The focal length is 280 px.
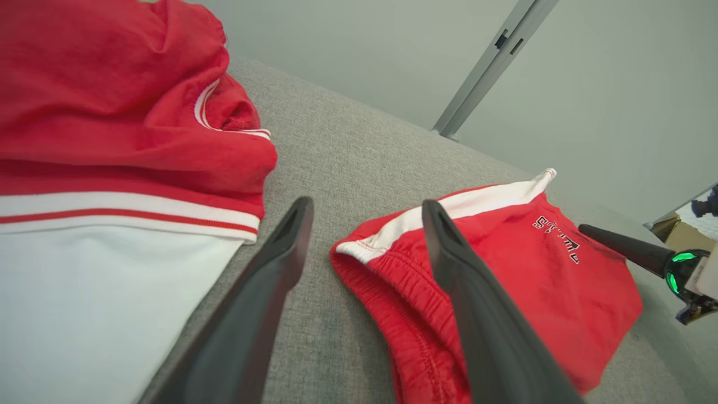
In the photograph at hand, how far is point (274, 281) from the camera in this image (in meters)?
0.07

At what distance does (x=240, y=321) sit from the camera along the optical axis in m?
0.06

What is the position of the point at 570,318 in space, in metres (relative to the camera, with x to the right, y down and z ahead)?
(0.144, 0.084, 0.179)

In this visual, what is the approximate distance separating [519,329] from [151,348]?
0.403ft

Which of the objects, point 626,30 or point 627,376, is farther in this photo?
point 626,30

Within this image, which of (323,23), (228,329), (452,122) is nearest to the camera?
(228,329)

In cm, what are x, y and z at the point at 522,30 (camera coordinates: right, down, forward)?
(32.0, -32.0, 51.8)

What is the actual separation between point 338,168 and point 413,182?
71 mm

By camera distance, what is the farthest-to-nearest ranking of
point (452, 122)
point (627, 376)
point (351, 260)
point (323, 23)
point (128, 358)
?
point (452, 122) > point (323, 23) > point (627, 376) > point (351, 260) > point (128, 358)

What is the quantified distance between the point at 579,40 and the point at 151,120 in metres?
0.72

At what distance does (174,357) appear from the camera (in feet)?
0.34

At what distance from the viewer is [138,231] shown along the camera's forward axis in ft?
0.39

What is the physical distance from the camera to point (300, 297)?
5.39 inches

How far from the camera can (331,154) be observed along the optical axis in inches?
8.70

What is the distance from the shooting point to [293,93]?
26.4 cm

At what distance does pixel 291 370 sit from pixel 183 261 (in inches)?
2.67

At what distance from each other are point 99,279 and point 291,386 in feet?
0.29

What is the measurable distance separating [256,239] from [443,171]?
0.20 m

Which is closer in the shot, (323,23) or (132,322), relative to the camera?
(132,322)

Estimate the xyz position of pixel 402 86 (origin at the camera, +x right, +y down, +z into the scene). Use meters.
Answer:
(0.096, -0.232, 0.586)

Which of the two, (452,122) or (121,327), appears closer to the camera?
(121,327)

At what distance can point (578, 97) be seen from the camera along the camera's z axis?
601mm

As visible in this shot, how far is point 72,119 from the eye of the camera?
121 millimetres
